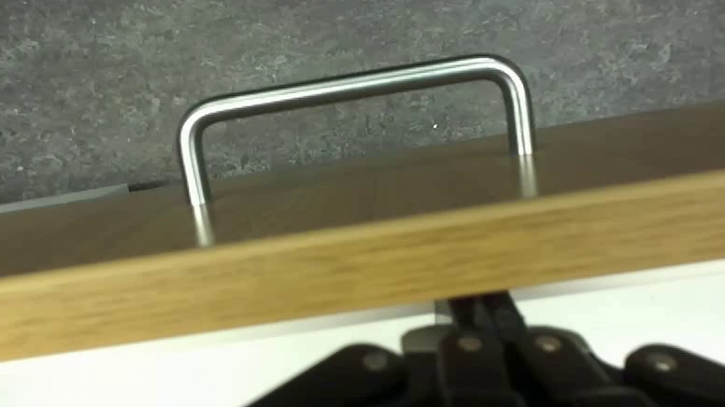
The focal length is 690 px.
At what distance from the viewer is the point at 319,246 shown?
0.14 metres

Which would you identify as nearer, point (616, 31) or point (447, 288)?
point (447, 288)

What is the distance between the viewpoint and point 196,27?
0.94 m

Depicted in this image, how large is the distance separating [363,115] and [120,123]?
1.131ft

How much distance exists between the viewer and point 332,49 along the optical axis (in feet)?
3.11

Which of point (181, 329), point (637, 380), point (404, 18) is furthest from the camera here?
point (404, 18)

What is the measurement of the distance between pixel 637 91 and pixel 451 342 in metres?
0.92

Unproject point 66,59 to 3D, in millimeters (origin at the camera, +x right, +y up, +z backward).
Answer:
(-412, 201, -947)

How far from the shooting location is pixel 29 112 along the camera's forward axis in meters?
0.96

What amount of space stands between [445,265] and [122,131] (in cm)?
90.1

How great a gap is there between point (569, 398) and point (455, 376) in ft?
0.06

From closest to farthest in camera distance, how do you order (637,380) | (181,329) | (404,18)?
1. (637,380)
2. (181,329)
3. (404,18)

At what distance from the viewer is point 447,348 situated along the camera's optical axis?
12.6 centimetres

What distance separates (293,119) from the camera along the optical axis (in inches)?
37.86

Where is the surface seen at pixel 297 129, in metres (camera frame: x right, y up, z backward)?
(-0.092, 0.104, -0.964)

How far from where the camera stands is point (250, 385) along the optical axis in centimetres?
29.5

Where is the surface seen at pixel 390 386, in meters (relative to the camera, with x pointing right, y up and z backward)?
(0.005, -0.031, -0.116)

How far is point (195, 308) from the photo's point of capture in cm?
14.3

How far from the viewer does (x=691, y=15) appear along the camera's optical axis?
0.94 m

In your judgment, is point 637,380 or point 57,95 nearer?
point 637,380

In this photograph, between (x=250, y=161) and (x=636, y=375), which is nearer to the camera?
(x=636, y=375)
